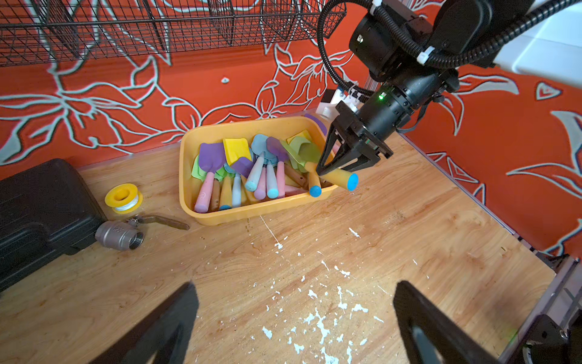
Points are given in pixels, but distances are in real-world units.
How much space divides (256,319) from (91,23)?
46.2cm

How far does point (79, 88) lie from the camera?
410 mm

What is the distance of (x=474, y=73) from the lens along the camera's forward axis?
1.846ft

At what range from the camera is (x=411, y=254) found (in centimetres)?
45.7

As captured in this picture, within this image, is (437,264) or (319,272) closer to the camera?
(319,272)

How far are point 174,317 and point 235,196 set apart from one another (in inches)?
14.85

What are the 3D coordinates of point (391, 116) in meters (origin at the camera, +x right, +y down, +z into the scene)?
(0.129, -0.074, 0.271)

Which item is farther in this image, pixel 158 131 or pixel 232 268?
pixel 158 131

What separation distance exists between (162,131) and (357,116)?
1.702 ft

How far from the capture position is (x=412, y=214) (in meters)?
0.523

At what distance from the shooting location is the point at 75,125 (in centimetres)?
44.5

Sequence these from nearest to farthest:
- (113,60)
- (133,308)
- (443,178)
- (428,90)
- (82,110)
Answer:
(428,90) → (133,308) → (113,60) → (82,110) → (443,178)

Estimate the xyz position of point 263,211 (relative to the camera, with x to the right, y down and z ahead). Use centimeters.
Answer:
(-6.6, 7.1, 43.6)

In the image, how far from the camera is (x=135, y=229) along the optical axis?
1.253 ft

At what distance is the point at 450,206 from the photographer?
0.554m

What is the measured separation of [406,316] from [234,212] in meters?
0.346

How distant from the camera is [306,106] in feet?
2.496

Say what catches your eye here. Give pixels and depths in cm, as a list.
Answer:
- wooden table (409, 239): 47.9 cm
